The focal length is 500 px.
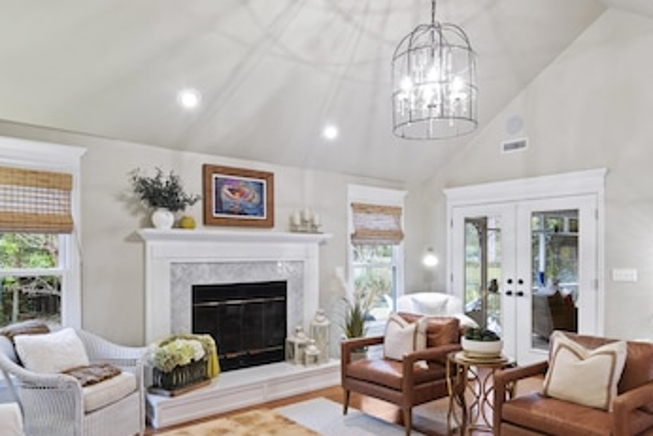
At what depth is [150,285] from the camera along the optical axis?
448 cm

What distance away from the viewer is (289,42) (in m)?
4.15

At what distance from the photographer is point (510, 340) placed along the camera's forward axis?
5.67 m

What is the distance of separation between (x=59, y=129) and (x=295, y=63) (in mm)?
1976

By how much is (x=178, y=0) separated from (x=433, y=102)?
1828mm

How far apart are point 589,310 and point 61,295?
16.3 ft

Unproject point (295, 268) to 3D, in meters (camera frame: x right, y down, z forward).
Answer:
(-0.33, 0.58, 5.43)

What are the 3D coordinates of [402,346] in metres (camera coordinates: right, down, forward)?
(0.64, 1.08, 4.06)

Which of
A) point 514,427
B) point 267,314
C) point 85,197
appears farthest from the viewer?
point 267,314

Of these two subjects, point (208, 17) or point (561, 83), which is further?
point (561, 83)

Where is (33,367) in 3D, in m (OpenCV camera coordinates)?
(-1.94, 1.00, 3.33)

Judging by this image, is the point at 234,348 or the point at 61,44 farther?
the point at 234,348

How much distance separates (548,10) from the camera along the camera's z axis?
4.78 meters

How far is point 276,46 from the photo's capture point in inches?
163

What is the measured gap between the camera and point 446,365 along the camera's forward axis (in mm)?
3794

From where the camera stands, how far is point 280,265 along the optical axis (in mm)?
5318

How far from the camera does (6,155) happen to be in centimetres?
392

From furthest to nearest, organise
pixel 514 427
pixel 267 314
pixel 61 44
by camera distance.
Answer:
pixel 267 314 → pixel 61 44 → pixel 514 427

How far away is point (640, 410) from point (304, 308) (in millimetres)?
3433

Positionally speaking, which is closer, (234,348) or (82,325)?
(82,325)

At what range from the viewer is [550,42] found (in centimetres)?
522

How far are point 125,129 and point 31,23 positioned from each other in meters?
1.15

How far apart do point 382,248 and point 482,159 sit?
166cm
